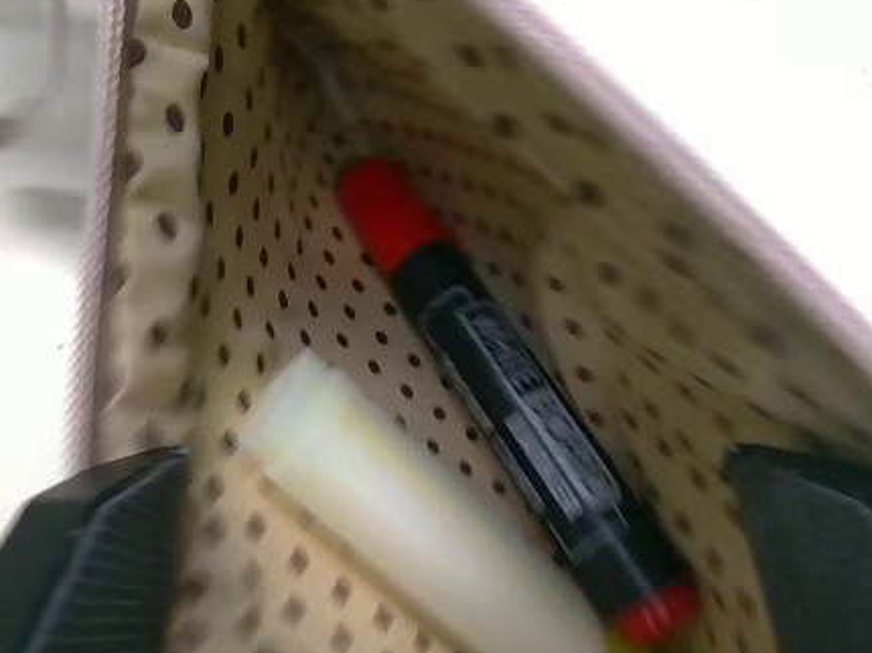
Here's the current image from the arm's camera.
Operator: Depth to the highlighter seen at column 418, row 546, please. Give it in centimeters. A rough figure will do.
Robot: 13 centimeters.
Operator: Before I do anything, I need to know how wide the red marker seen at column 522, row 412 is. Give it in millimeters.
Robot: 15 millimeters.
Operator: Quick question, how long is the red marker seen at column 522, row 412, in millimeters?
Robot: 99 millimeters.
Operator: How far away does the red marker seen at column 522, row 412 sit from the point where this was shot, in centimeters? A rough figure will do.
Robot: 14 centimeters.
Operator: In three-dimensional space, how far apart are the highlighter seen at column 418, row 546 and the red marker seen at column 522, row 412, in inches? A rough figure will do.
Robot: 1 inch.
